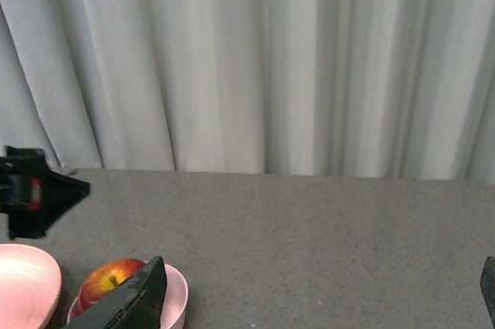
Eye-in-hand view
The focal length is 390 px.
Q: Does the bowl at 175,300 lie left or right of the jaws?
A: left
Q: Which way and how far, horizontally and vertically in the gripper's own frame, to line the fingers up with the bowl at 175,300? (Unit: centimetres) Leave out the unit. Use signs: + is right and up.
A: -13.2, -26.5
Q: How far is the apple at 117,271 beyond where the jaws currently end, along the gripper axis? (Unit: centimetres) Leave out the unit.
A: 21.7
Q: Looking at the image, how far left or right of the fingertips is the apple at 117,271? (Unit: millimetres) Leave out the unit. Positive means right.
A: -180
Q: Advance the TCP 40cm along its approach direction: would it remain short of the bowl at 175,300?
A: no
